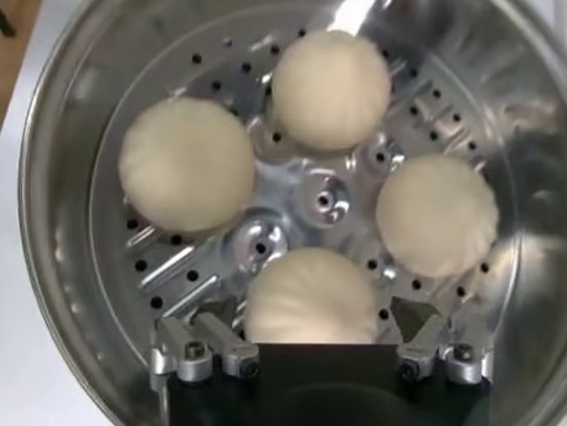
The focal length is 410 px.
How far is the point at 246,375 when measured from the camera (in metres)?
0.145

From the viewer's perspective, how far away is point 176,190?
8.13 inches

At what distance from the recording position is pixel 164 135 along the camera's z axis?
0.206m

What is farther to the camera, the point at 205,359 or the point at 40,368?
the point at 40,368

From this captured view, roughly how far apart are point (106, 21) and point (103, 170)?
79mm

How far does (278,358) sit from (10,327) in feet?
1.022

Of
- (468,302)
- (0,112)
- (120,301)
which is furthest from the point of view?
(0,112)

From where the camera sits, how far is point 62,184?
19.6cm

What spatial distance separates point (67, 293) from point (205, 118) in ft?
0.344

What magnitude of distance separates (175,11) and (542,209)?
0.247 metres

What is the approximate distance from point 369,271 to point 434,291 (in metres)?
0.048

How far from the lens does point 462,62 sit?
269mm

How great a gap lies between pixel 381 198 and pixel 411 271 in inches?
1.93

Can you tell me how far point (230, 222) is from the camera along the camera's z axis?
25.0 cm

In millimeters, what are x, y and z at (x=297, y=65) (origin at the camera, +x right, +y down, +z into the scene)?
(8, -86, 237)

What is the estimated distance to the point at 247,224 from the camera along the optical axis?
0.253m

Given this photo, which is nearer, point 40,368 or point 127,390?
point 127,390

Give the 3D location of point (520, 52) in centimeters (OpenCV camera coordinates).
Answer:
(13.8, -9.3, 22.9)

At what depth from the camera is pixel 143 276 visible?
0.238 m

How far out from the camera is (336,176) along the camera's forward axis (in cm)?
26.5

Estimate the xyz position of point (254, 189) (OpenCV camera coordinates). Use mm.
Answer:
(-18, -15, 258)

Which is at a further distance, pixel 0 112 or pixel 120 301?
pixel 0 112

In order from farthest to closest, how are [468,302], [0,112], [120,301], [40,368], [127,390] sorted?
[0,112] > [40,368] > [468,302] > [120,301] > [127,390]
